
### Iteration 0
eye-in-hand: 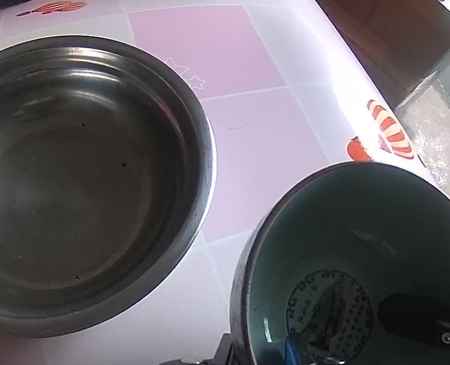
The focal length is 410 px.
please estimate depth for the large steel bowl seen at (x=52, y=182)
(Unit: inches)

About 8.6 in

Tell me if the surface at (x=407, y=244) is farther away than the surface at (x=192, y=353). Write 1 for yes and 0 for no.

0

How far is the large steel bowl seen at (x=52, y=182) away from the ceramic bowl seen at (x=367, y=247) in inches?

About 6.8 in

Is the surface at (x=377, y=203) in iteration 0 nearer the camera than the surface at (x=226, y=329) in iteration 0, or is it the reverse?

The surface at (x=377, y=203) in iteration 0


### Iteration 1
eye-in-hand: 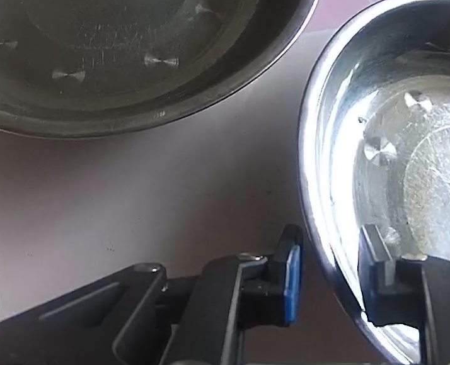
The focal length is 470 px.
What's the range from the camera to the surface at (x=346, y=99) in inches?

About 7.3 in


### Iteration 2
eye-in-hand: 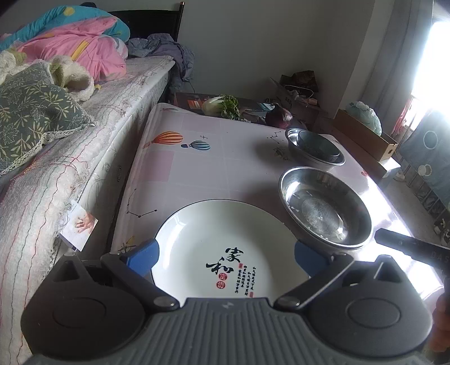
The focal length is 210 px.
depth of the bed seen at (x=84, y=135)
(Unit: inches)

About 11.5 in

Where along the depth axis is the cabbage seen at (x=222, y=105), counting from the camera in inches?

About 25.8 in

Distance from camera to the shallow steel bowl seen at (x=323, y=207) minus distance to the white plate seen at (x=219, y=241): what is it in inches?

About 4.3 in


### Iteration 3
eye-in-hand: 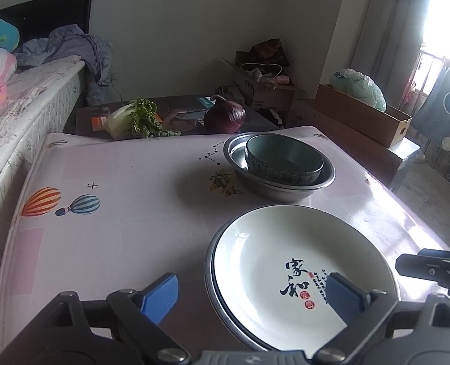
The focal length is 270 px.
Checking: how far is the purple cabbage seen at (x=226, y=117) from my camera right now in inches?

About 24.4 in

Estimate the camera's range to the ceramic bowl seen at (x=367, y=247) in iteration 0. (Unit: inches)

About 6.7 in

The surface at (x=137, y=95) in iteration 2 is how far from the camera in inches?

About 22.1 in

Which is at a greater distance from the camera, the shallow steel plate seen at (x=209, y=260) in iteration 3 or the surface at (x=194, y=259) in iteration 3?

The surface at (x=194, y=259) in iteration 3

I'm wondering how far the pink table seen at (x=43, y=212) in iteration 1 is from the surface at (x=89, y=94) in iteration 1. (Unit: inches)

About 2.0 in

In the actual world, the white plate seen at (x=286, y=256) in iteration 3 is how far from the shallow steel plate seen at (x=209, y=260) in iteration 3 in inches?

About 3.6 in

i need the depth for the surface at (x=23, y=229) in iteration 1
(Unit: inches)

About 6.5 in

